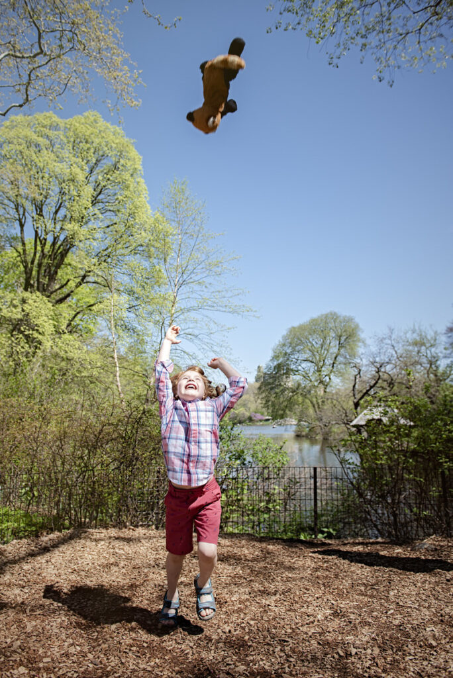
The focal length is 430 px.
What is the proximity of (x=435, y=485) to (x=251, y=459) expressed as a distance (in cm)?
236

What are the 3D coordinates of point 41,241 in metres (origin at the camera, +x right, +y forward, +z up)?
(-5.67, 13.05, 2.99)

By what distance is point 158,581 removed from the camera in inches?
138

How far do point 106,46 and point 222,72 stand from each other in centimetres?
449

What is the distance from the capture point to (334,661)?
213 cm

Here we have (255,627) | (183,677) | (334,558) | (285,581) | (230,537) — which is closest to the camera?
(183,677)

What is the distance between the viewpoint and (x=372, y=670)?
2041mm

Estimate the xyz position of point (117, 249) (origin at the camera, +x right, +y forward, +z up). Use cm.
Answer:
(-331, 1295, 271)

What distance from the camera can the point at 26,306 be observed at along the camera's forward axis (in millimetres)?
10750

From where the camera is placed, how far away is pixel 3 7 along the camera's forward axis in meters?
5.26

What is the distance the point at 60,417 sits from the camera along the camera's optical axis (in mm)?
5625

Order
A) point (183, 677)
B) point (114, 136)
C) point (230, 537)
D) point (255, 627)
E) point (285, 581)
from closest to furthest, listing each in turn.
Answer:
point (183, 677) < point (255, 627) < point (285, 581) < point (230, 537) < point (114, 136)

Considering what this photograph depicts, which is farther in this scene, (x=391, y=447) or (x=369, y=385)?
(x=369, y=385)

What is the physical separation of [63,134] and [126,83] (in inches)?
332

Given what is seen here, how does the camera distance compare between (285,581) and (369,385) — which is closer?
(285,581)

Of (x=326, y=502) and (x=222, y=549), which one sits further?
(x=326, y=502)

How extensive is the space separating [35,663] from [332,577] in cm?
253

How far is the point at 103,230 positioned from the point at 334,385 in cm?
1527

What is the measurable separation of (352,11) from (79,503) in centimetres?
643

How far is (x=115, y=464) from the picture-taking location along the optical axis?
17.8ft

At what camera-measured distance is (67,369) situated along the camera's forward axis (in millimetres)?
11391

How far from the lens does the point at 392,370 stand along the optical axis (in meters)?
14.7

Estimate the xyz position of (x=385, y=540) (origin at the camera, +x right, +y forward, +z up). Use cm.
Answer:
(202, 541, -256)
